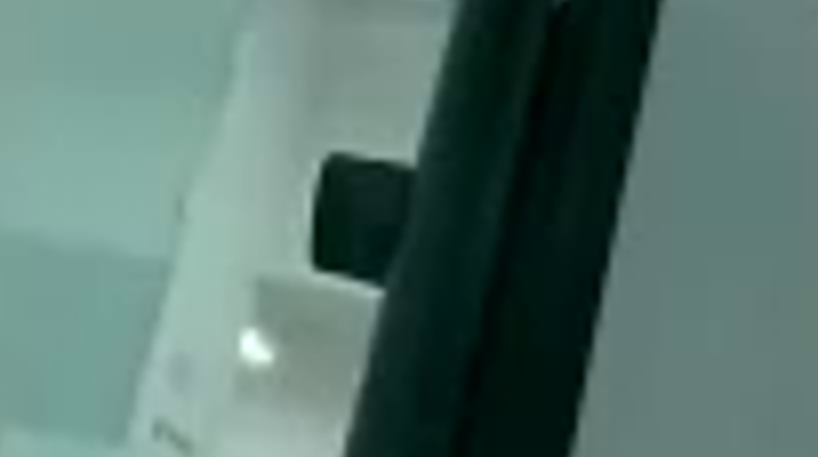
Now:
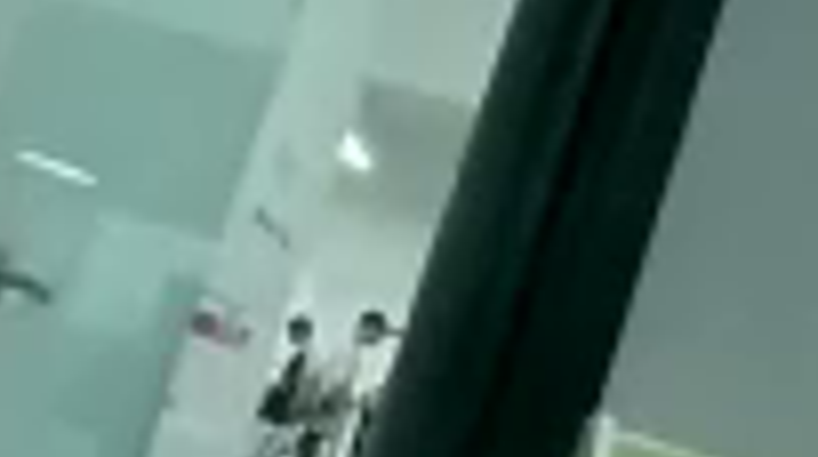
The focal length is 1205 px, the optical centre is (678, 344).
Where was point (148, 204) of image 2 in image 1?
[49, 417]
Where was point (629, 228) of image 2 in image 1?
out of view
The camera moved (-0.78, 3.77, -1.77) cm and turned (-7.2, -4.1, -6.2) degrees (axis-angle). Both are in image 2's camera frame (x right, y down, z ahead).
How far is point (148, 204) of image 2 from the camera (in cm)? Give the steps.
In image 1: (49, 417)
Lens distortion: too large to triangulate
Depth ≈ 218.3 cm
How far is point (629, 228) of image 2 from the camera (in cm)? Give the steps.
In image 1: out of view, so can't triangulate
Depth ≈ 25.3 cm
